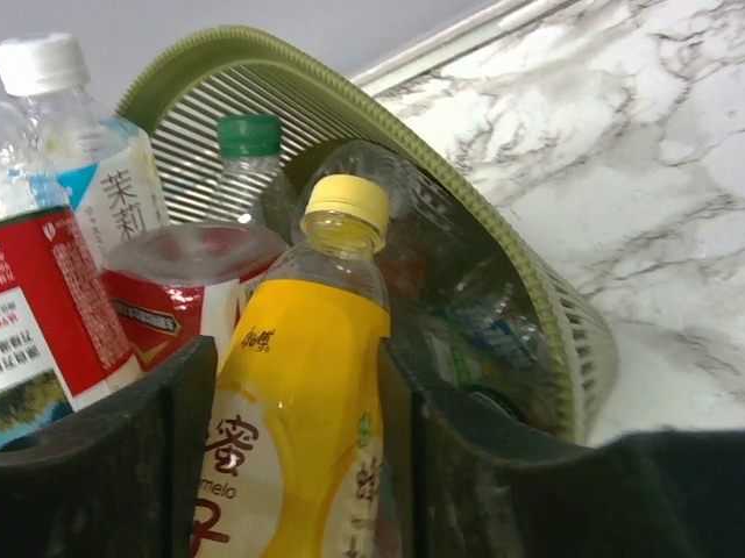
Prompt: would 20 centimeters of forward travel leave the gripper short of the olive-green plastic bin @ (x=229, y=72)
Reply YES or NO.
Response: NO

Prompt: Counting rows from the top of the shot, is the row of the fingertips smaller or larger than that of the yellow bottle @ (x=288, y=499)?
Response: The row number is smaller for the fingertips.

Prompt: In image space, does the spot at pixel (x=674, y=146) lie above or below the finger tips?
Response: In the 2D image, the spot at pixel (x=674, y=146) is above the finger tips.

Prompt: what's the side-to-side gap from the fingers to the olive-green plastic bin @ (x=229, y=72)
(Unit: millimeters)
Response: It's 30 millimeters left.

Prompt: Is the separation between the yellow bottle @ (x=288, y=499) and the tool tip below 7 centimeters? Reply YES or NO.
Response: YES

